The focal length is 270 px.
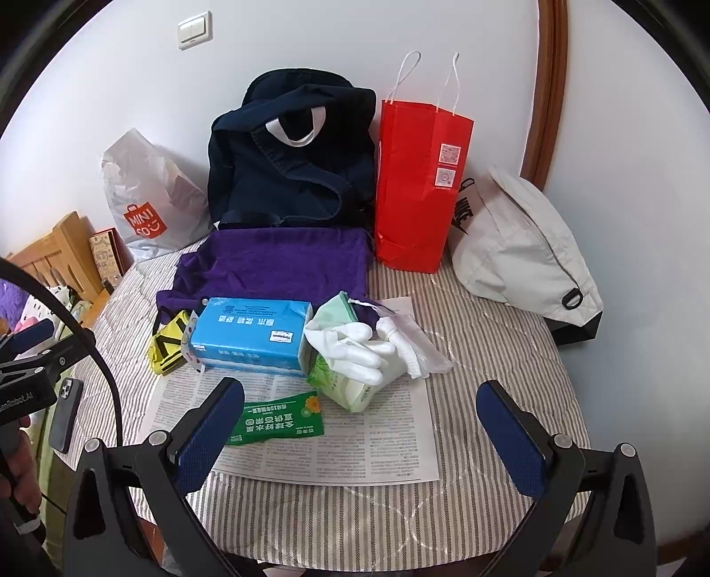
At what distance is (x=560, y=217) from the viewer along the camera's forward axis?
33.5 centimetres

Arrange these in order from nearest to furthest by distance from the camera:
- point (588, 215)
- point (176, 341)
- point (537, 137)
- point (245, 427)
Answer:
point (245, 427) → point (176, 341) → point (588, 215) → point (537, 137)

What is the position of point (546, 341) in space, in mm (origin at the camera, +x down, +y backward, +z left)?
(64, -374, -307)

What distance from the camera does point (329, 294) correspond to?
42.7 cm

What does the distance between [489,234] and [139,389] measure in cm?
59.2

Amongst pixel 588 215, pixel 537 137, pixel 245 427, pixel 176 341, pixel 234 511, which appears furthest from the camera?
pixel 537 137

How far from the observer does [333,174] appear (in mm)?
471

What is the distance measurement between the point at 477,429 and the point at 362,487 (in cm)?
15.0

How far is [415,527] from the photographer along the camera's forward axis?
208mm

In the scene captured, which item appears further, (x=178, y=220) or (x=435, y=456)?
(x=178, y=220)

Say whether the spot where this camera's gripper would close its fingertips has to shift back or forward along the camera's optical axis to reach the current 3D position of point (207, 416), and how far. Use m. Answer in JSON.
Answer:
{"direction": "back", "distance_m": 0.053}

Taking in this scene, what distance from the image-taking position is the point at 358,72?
412 mm

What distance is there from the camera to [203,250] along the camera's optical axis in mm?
474

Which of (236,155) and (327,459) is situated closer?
(327,459)

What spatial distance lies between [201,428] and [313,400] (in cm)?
24.5

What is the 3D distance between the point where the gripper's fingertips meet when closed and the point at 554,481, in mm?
97

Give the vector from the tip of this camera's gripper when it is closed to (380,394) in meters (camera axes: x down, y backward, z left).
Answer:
(0.076, -0.190, -0.023)

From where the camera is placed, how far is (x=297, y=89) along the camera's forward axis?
0.348 m

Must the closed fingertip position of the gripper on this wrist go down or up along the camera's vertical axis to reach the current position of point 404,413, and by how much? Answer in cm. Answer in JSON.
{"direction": "down", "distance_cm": 9.4}

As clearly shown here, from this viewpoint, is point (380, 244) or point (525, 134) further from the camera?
point (525, 134)

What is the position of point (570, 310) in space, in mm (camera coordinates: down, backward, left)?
(12, -312, -305)

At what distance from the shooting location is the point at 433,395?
31.7 centimetres

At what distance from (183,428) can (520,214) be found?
44.9 centimetres

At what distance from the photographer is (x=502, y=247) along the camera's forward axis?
36.1 cm

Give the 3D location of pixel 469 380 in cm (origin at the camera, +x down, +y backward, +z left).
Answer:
(10.3, -33.2, -14.4)

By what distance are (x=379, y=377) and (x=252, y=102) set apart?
531 millimetres

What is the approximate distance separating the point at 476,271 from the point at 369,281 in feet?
0.588
